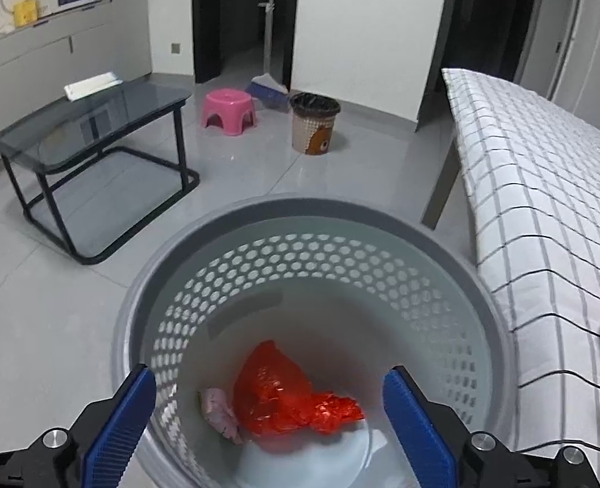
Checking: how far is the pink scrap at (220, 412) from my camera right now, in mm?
Somewhere near 309 mm.
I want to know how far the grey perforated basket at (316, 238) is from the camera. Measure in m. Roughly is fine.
Its depth is about 0.31 m.
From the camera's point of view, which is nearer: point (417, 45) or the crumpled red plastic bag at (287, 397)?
The crumpled red plastic bag at (287, 397), I think.
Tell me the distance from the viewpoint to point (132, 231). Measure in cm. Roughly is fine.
It's 124 cm away.
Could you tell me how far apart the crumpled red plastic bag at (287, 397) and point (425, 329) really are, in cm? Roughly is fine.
Looks like 17 cm.
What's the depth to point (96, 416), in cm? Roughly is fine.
About 7 cm.
